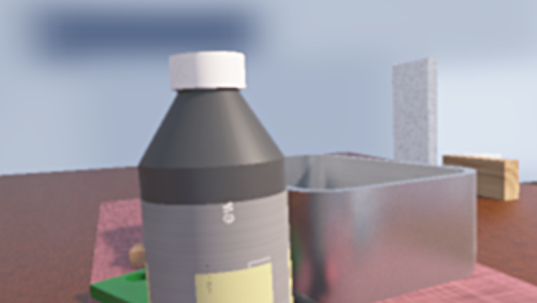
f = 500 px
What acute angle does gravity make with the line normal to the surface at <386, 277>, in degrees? 90
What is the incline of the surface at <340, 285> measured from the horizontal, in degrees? 90
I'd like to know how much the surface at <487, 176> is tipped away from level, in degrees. 90
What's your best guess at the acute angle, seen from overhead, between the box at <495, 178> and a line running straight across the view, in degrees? 71
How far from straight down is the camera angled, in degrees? 86
